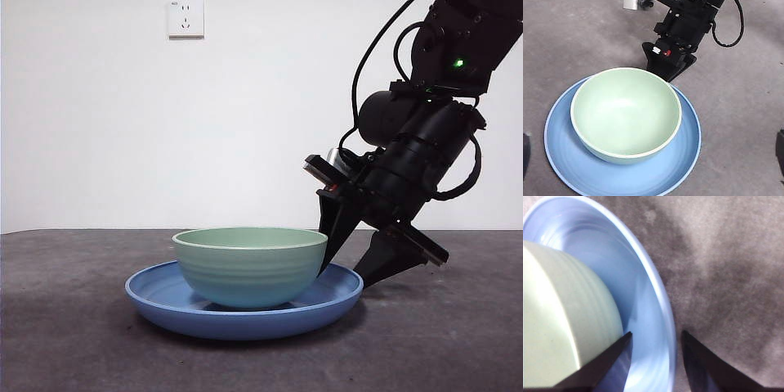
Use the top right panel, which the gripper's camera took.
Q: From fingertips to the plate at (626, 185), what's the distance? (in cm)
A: Around 30.8 centimetres.
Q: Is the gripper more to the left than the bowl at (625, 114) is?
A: Nope.
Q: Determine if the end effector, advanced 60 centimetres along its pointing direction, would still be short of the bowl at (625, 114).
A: Nope.
